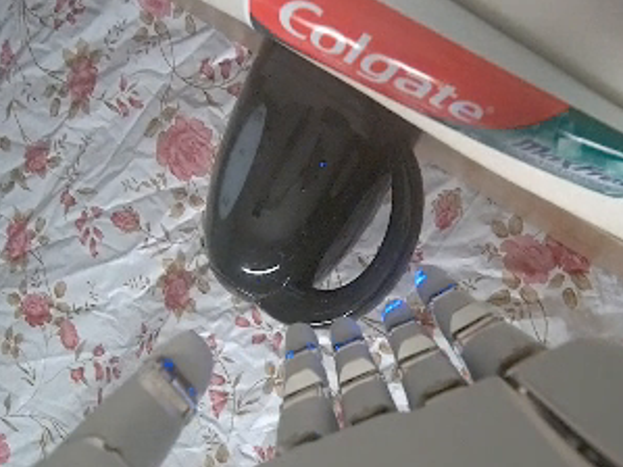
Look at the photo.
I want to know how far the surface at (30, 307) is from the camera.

0.761 metres

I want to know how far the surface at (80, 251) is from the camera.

0.735 metres

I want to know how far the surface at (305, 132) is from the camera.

0.386 metres

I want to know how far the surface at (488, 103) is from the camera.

0.157 metres

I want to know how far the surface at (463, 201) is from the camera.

0.555 metres

